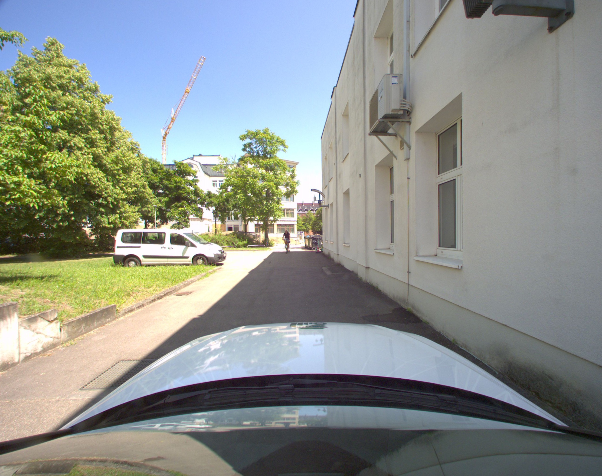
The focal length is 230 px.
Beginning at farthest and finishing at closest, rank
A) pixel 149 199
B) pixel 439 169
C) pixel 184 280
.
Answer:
pixel 149 199 → pixel 184 280 → pixel 439 169

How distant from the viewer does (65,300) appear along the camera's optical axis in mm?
4273

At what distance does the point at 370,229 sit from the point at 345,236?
12.0 ft

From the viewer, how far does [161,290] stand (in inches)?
242

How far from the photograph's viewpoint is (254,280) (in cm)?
772

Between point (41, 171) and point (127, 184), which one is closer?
point (41, 171)

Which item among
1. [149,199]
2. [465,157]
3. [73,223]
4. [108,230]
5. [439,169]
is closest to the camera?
[465,157]

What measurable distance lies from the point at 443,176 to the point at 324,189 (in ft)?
40.4

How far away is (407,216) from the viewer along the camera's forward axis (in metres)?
4.39

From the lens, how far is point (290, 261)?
42.1 feet

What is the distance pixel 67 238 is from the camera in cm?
1406

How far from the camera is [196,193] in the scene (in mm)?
26865

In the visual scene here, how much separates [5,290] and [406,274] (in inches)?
294

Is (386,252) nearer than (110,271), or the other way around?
(386,252)

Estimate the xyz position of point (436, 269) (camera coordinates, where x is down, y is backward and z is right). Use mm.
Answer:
(508, -3484, 2035)

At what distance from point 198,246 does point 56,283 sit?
5569 millimetres

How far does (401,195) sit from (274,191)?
2285cm

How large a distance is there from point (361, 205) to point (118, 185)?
1770cm

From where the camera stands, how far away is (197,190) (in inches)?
1043

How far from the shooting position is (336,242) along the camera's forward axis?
11.3 m

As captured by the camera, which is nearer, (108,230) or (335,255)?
(335,255)

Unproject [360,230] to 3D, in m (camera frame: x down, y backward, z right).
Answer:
(-0.20, -7.06, 1.74)

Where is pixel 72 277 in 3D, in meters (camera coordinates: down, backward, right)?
(1.13, -6.31, -6.51)
